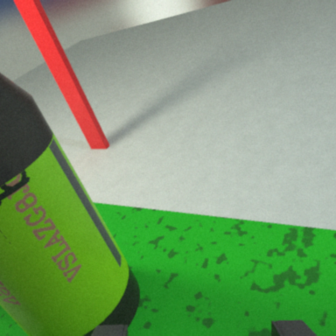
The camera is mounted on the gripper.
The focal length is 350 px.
closest to cam between the bottle seen at (21, 205) and point (61, 144)?
The bottle seen at (21, 205)
I'd like to know how much farther point (316, 86) is than point (169, 282) from where the camera is.
5.4 ft
Using depth, how far is point (61, 144) from the bottle seen at (21, 205)?
7.5 ft
